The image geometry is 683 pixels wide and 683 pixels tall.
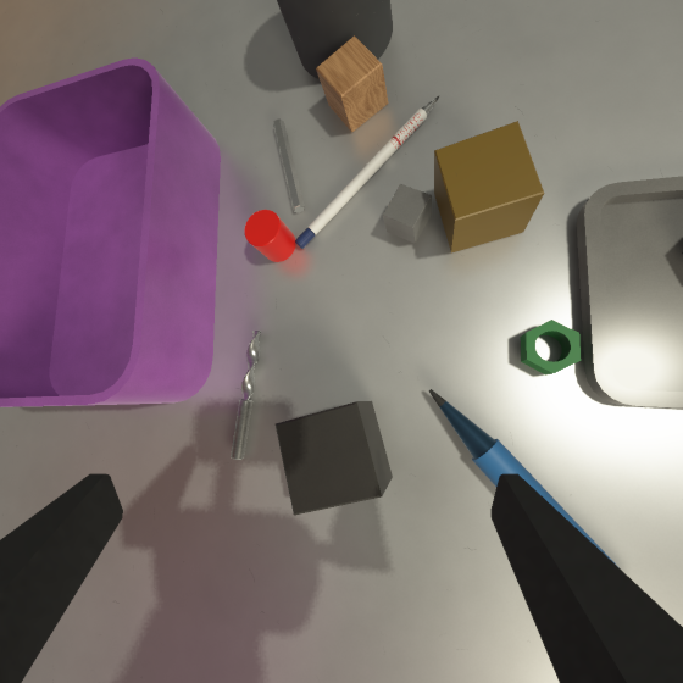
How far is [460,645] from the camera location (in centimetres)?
18.7

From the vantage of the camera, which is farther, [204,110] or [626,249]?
[204,110]

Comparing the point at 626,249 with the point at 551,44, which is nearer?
the point at 626,249

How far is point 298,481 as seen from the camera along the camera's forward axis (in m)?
0.18

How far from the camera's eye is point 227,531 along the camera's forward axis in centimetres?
23.0

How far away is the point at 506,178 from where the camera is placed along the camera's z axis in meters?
0.18

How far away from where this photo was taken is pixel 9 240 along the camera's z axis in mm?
268

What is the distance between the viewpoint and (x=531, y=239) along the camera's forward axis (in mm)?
210

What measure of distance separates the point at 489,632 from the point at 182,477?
210 mm

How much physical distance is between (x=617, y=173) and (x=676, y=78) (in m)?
0.07

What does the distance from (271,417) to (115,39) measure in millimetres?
403

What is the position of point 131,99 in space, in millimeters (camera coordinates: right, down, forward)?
(-156, -180, 257)

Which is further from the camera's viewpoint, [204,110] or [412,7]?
[204,110]

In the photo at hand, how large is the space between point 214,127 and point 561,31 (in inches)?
10.20

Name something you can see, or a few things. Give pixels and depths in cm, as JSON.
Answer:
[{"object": "bin", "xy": [95, 238], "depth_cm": 30.0}, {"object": "pen", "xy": [365, 175], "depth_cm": 23.8}, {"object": "cube", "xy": [333, 457], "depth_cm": 17.3}, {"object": "nut", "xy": [561, 337], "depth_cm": 19.0}, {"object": "cylinder", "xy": [270, 236], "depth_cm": 22.5}]

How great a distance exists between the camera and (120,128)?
11.17 inches

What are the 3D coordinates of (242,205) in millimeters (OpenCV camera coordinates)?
(-77, -106, 269)

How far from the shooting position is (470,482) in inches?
7.79
